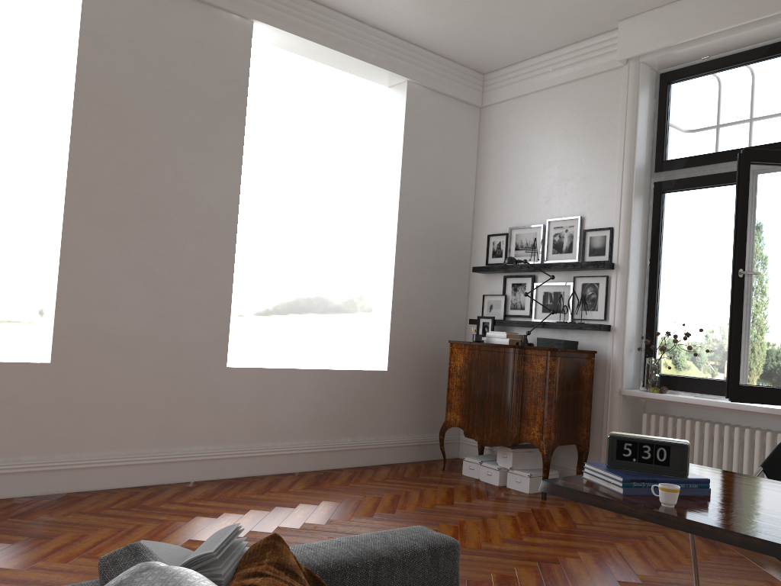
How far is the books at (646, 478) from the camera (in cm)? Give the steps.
Endpoints: (584, 471), (708, 487)
Physical size ≈ 45.0 cm
Size in pixels = √((708 − 584)² + (487 − 471)²) = 125 px
Focal length ≈ 680 px
Distance = focal length × physical size ÷ size in pixels = 680 × 45.0 ÷ 125 = 244.8 cm
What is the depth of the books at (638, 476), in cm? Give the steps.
Endpoints: (584, 468), (709, 484)
Physical size ≈ 45.3 cm
Size in pixels = √((709 − 584)² + (484 − 468)²) = 126 px
Distance = focal length × physical size ÷ size in pixels = 680 × 45.3 ÷ 126 = 244.5 cm
